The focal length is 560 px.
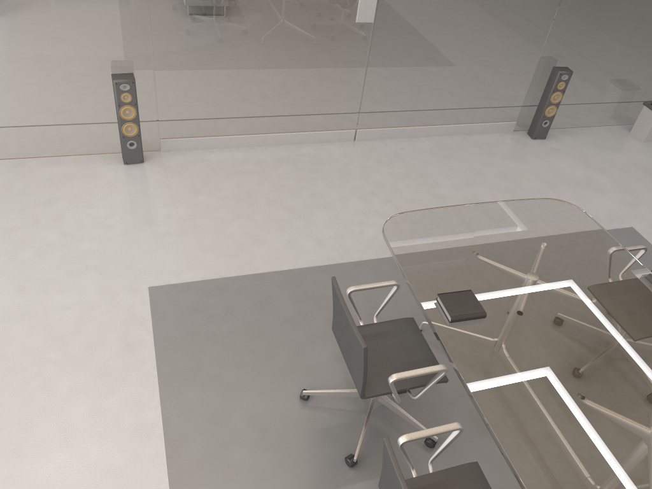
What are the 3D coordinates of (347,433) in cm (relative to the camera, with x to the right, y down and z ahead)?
(11, 96, 287)

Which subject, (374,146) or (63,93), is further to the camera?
(374,146)

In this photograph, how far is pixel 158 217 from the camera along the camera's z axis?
4.01 meters

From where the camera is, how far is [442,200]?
4.59 meters

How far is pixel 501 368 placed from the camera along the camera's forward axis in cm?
238

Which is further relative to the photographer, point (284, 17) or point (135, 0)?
point (284, 17)

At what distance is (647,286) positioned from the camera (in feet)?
9.56

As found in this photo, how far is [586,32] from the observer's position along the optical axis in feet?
17.0

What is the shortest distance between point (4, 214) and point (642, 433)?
392 centimetres

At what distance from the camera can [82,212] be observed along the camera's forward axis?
396 centimetres

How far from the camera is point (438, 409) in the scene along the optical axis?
305 centimetres

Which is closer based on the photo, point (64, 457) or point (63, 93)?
point (64, 457)

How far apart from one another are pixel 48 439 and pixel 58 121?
2538 mm

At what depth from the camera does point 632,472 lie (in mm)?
2080

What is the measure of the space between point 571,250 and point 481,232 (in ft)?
1.61

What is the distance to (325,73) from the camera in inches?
183

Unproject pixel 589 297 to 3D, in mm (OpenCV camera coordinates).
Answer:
(1305, 260, 2798)

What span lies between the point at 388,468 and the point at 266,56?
3361mm

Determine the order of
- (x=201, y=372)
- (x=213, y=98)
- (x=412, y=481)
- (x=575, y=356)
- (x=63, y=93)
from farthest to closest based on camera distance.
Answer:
(x=213, y=98) → (x=63, y=93) → (x=201, y=372) → (x=575, y=356) → (x=412, y=481)

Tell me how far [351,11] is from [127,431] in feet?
11.1

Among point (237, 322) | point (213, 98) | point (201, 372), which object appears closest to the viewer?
point (201, 372)

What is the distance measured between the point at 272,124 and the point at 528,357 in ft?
10.2

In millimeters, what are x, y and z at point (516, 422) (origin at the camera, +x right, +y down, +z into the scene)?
(736, 689, 2187)
